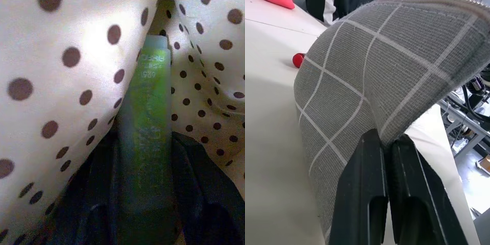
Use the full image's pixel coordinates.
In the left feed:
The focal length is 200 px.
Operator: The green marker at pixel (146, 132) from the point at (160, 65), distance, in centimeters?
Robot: ~3.0 centimeters
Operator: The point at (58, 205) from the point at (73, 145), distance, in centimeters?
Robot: ~2.2 centimeters
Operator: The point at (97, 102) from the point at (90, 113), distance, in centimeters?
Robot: ~0.4 centimeters
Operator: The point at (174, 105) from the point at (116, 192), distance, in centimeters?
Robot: ~6.0 centimeters
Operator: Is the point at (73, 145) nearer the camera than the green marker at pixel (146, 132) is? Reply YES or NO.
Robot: YES
